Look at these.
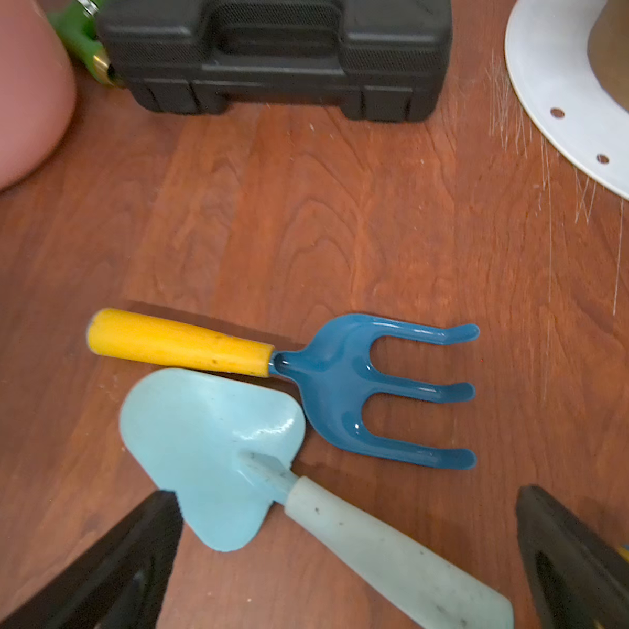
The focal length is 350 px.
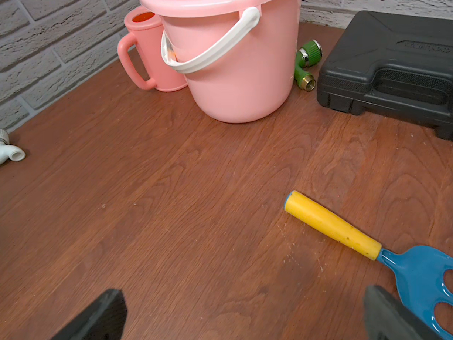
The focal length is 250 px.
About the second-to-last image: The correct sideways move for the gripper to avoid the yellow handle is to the right.
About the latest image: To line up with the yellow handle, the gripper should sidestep right.
